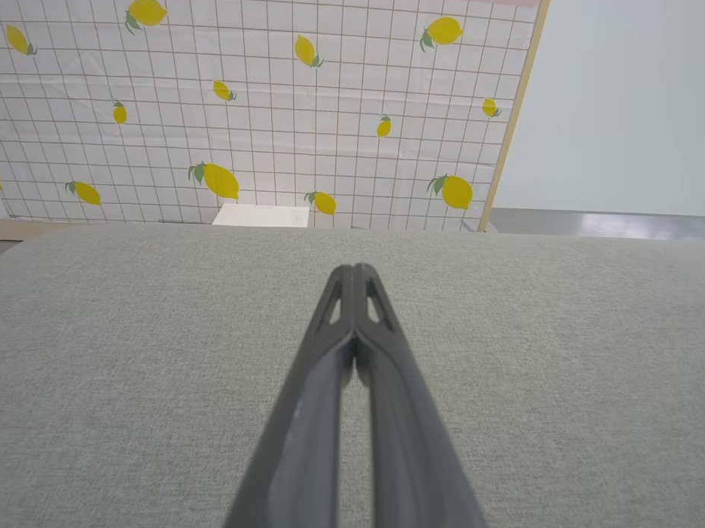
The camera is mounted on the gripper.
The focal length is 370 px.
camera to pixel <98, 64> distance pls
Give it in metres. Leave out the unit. 0.705
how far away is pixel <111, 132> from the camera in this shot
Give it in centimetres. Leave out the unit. 78.9
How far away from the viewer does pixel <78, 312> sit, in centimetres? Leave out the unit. 28.1
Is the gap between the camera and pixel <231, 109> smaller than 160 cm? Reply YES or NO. YES
